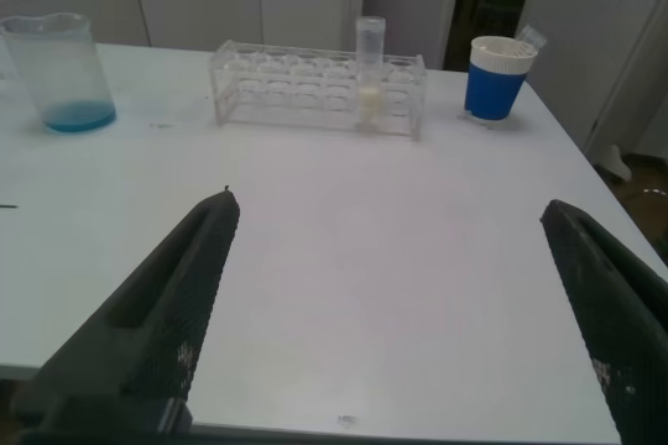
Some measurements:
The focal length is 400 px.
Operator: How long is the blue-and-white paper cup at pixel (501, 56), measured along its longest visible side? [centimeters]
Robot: around 10.2 centimeters
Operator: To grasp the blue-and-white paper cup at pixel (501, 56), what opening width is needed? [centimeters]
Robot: around 6.2 centimeters
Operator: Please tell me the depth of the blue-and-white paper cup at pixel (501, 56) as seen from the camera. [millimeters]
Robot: around 453 millimeters
